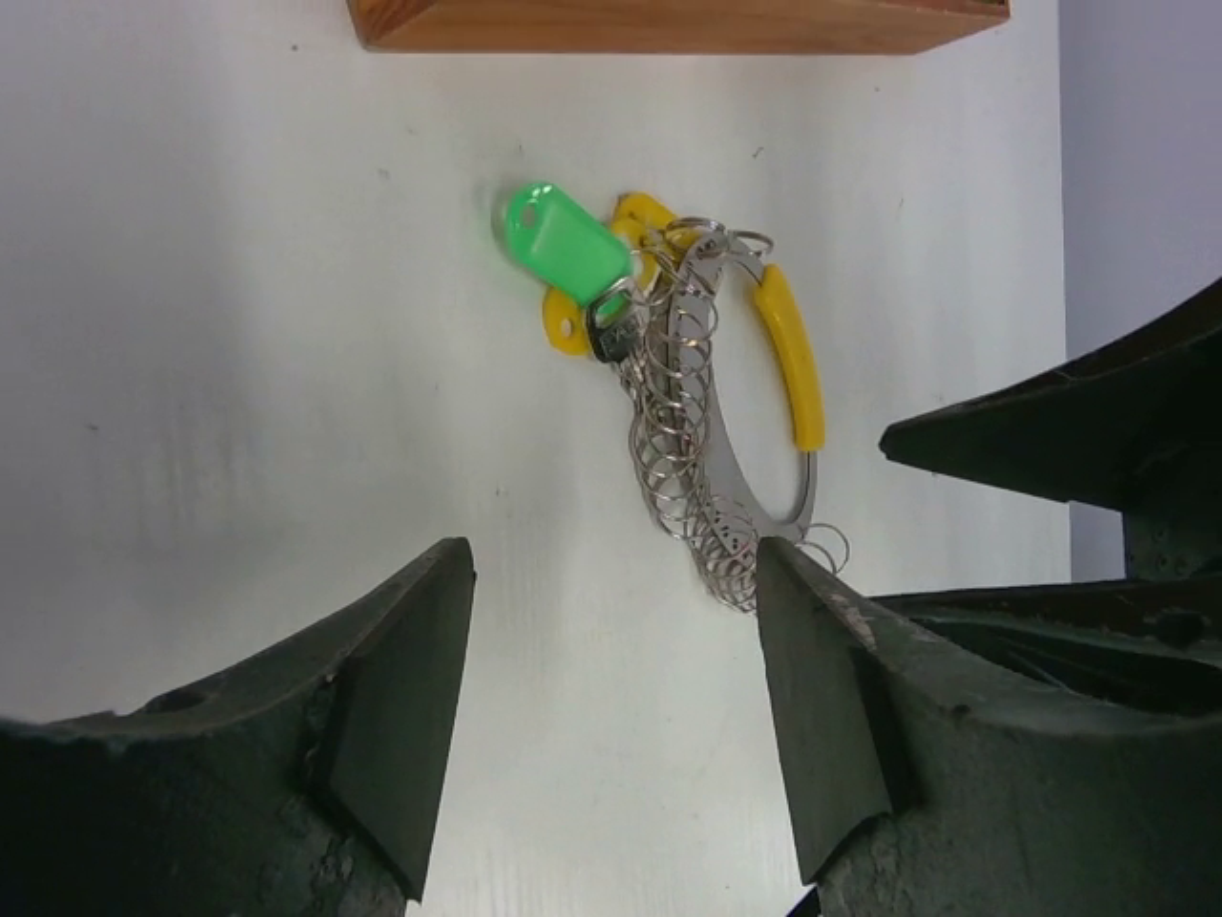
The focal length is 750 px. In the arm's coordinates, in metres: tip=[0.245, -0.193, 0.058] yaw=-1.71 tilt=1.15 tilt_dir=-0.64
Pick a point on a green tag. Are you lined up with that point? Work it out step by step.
Green tag: at (554, 237)
Where the gripper would land if lowered straight down: (458, 543)
Gap right in the picture ≈ 0.021 m
Gap up in the picture ≈ 0.079 m
Picture right, in the arm's axes = (cos(yaw), sin(yaw)) = (cos(-1.71), sin(-1.71)) = (-0.139, -0.990)
Picture up, in the arm's axes = (-sin(yaw), cos(yaw)) = (0.990, -0.139)
Move = gap right × picture right + gap up × picture up = 0.021 × (-0.139, -0.990) + 0.079 × (0.990, -0.139) = (0.075, -0.032) m
Target = tip + move = (0.245, -0.193) + (0.075, -0.032) = (0.320, -0.225) m
Distance to move = √(0.075² + (-0.032)²) = 0.082 m
Lined up (within 0.02 m)? 0.082 ≥ 0.02, so no
